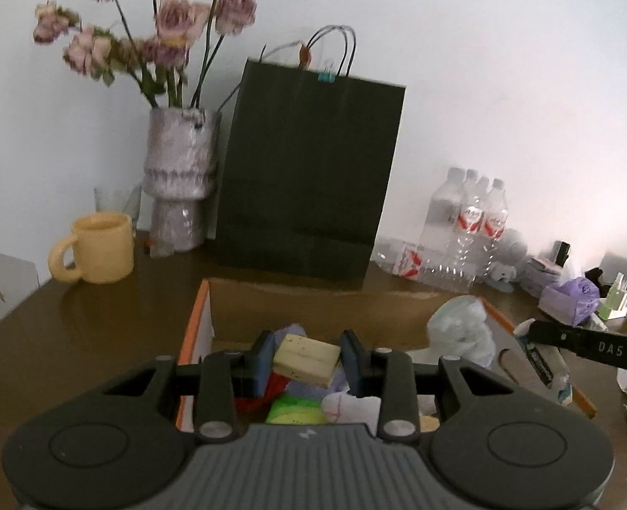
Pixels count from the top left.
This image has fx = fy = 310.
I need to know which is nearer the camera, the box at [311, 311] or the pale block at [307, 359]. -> the pale block
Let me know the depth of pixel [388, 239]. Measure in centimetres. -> 58.7 centimetres
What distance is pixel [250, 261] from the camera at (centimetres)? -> 50.2 centimetres
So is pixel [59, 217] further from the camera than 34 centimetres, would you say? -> yes
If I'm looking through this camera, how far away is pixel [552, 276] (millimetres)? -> 545 millimetres
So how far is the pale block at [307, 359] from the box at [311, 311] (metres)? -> 0.191 metres
